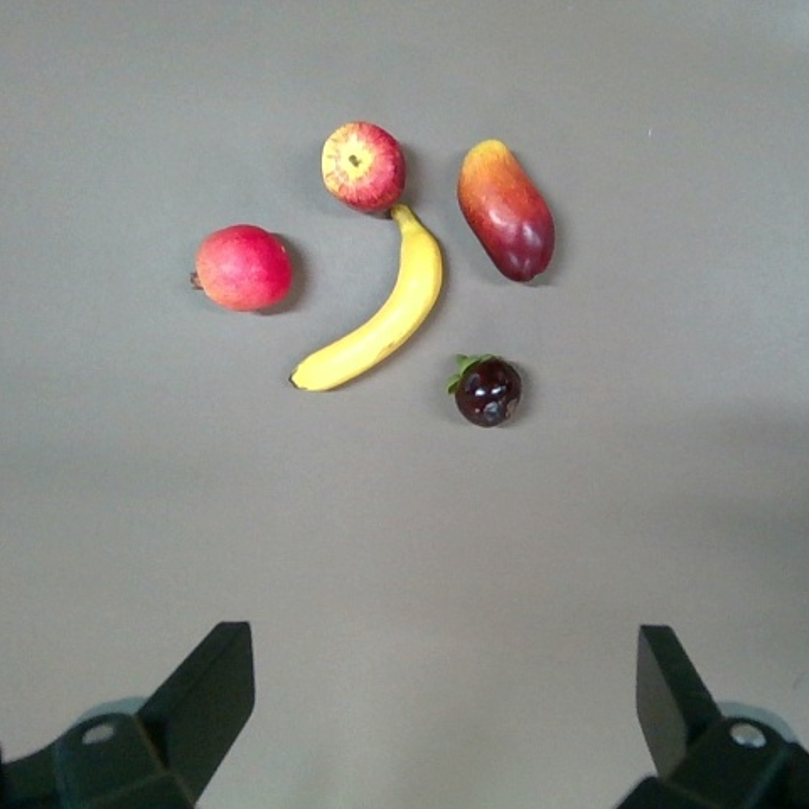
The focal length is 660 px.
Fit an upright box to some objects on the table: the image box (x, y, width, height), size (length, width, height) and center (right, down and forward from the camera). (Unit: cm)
red apple: [192, 224, 100, 88]; [7.3, 7.1, 6.6]; [-13.4, -11.8, 60.3] cm

